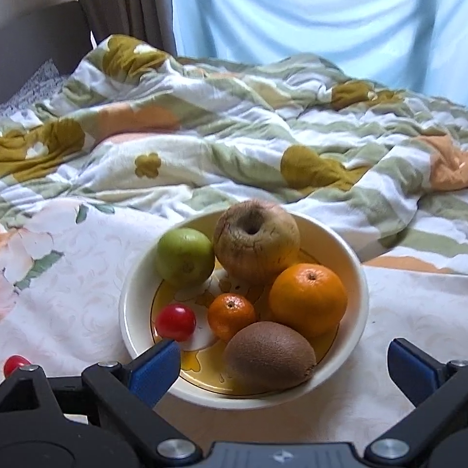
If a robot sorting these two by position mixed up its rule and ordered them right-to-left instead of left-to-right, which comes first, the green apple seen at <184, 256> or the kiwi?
The kiwi
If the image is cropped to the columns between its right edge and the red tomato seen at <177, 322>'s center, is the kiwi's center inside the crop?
Yes
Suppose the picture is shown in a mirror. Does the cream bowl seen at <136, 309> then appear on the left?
No
